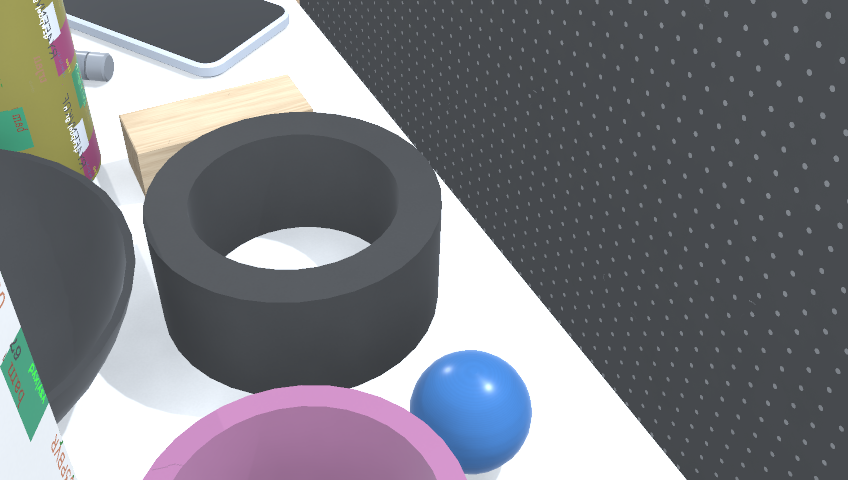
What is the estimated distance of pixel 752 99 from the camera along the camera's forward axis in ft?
2.182

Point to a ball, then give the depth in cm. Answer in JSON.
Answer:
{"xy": [474, 408], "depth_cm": 30.2}

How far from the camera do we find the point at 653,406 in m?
0.900

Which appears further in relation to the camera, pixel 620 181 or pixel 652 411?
pixel 652 411

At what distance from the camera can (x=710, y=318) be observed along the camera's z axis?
781mm

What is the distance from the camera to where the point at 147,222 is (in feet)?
1.128

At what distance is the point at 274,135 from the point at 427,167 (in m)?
0.062

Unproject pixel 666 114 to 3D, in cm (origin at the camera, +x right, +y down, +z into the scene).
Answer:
(18.6, -9.6, 75.6)

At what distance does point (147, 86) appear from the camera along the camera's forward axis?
0.492 metres

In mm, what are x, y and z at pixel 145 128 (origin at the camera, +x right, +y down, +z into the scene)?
(-119, -48, 421)

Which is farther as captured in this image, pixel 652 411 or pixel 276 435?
pixel 652 411

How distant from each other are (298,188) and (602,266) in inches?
21.80

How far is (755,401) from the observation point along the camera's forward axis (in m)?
0.759

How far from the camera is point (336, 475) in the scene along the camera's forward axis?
308 mm

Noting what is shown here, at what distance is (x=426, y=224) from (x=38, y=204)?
147mm

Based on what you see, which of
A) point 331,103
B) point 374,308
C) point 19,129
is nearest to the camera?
point 374,308

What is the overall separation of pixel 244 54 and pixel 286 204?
137mm

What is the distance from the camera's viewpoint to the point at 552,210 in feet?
3.168
